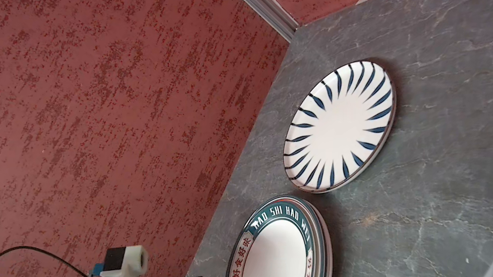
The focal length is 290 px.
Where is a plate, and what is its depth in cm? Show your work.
Position in the image: (343, 119)
Endpoints: (300, 188), (379, 66)
Size in the image = sqrt((379 - 300)^2 + (188 - 66)^2) = 145 px
True size: about 19.8 cm
Distance = focal length * true size / size in the image = 290 * 19.8 / 145 = 39.6 cm
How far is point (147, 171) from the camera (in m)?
0.614
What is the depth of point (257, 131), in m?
0.647
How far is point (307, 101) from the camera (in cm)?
50.7
